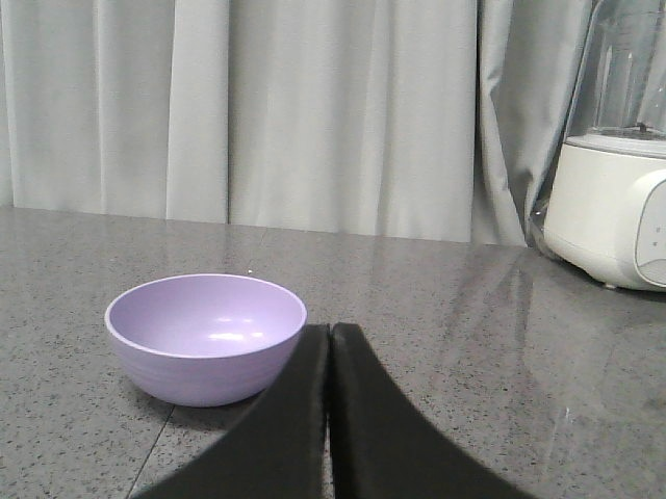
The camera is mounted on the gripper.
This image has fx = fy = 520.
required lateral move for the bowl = Left.
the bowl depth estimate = 41 centimetres.
